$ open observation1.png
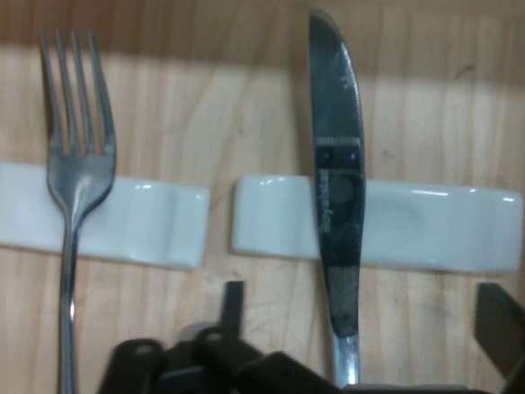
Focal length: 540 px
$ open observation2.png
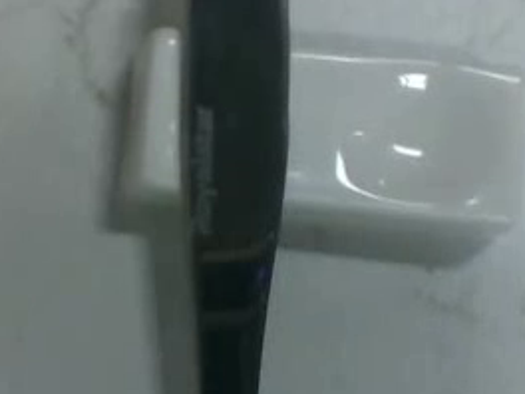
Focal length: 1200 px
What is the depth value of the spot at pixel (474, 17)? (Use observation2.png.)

The depth at the spot at pixel (474, 17) is 24.5 cm.

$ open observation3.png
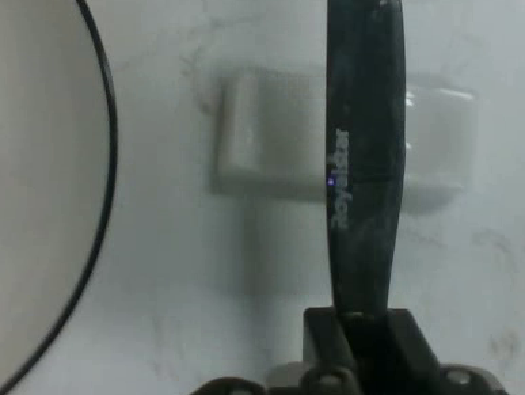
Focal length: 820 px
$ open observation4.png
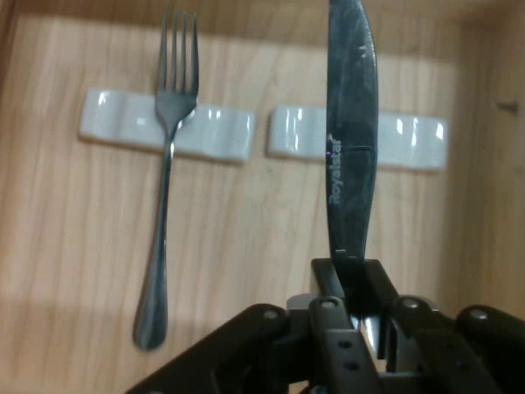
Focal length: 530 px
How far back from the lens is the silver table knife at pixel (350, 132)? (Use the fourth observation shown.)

The camera sees the silver table knife at pixel (350, 132) at a depth of 17.5 cm.

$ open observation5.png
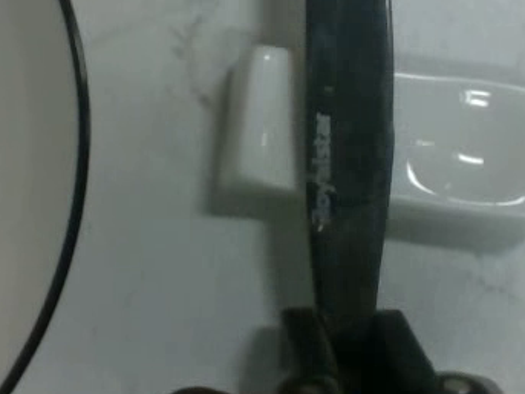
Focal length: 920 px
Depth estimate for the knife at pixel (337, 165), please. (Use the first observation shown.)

The distance from the camera to the knife at pixel (337, 165) is 22.3 cm.

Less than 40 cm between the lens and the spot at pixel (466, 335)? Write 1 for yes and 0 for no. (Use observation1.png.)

1

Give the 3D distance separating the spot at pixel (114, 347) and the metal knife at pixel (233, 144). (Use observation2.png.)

The metal knife at pixel (233, 144) lies at a distance from the spot at pixel (114, 347) of about 4.4 cm.

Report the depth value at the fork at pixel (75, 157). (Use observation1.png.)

The z-distance from the camera to the fork at pixel (75, 157) is 22.8 cm.

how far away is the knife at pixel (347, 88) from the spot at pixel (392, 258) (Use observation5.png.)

The segment joining the spot at pixel (392, 258) and the knife at pixel (347, 88) has a length of 4.8 cm.

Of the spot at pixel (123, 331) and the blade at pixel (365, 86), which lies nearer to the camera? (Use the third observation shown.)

Of the spot at pixel (123, 331) and the blade at pixel (365, 86), the shallower in depth is the blade at pixel (365, 86).

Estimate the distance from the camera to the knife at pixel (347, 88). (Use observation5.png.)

The knife at pixel (347, 88) sits 18.0 cm from the camera.

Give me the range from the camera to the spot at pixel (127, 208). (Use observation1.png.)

The spot at pixel (127, 208) is at a depth of 22.8 cm.

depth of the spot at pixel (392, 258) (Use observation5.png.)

Measured from the camera, the spot at pixel (392, 258) is 21.0 cm away.

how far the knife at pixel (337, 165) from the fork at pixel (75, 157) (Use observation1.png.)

Measured in 3D, the distance from the knife at pixel (337, 165) to the fork at pixel (75, 157) is 10.9 cm.

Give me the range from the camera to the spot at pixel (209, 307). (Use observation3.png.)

The camera's distance to the spot at pixel (209, 307) comes out to 23.9 cm.

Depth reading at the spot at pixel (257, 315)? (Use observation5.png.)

Measured from the camera, the spot at pixel (257, 315) is 20.5 cm away.

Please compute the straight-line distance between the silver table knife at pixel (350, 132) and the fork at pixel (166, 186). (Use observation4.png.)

Between the silver table knife at pixel (350, 132) and the fork at pixel (166, 186), the distance is 20.2 cm.

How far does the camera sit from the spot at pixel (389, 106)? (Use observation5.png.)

Judging by eye, the spot at pixel (389, 106) is 18.1 cm from the camera.

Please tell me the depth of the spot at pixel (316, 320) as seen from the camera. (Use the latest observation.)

The z-distance from the camera to the spot at pixel (316, 320) is 17.8 cm.

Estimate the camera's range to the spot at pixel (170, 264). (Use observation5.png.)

Judging by eye, the spot at pixel (170, 264) is 20.3 cm from the camera.

